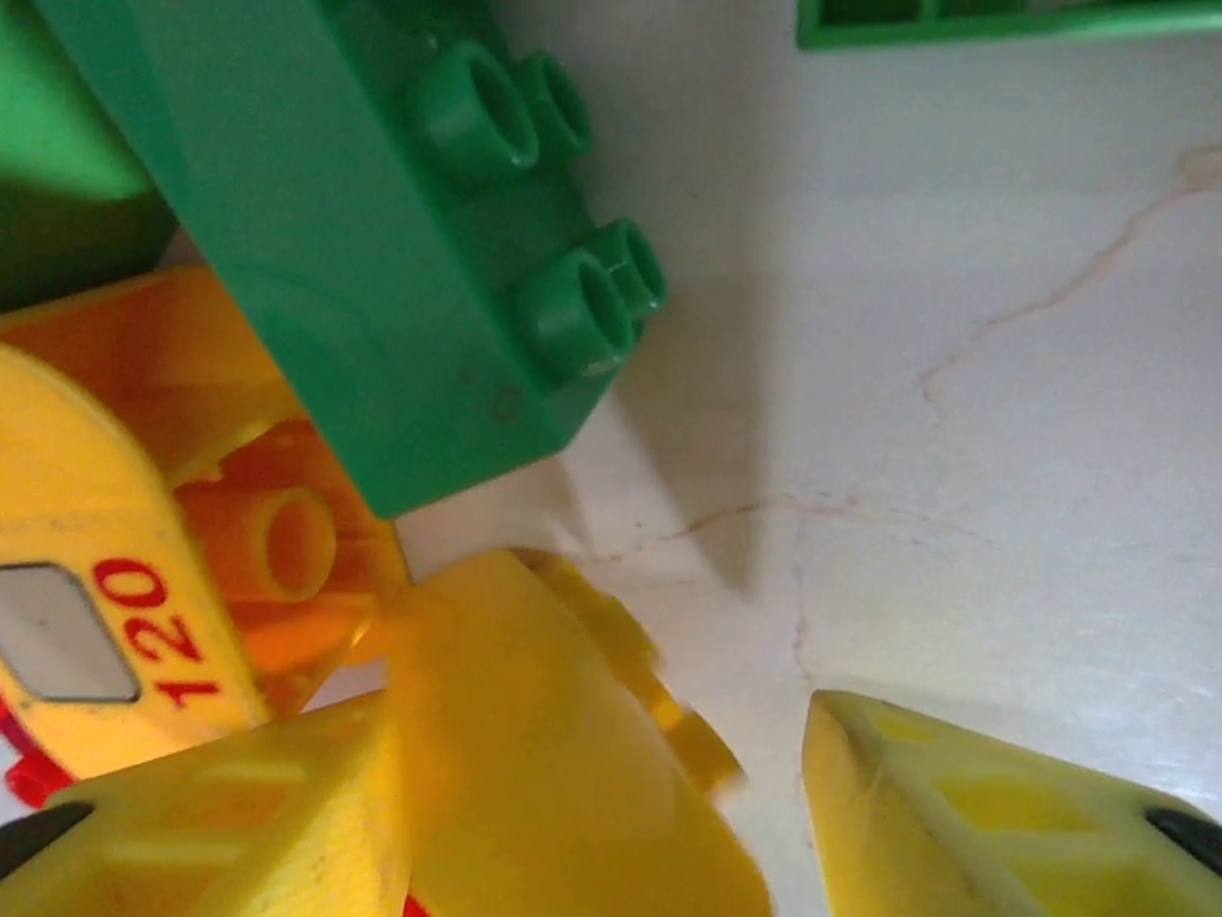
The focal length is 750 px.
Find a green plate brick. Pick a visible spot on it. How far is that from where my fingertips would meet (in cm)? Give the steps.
Where the fingertips would meet: pixel (618, 727), depth ≈ 9.4 cm
Green plate brick: pixel (358, 157), depth ≈ 4.9 cm
Forward = object depth - fingertip depth = 4.9 - 9.4 = -4.5 cm
Right of the fingertips ≈ -1.8 cm
Down from the fingertips ≈ -5.4 cm
Straight-line distance = sqrt(forward^2 + right^2 + down^2) = sqrt((-4.5)^2 + (-1.8)^2 + (-5.4)^2) = 7.3 cm
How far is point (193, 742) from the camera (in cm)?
8.4
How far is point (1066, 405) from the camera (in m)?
0.075
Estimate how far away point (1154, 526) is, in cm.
7.8
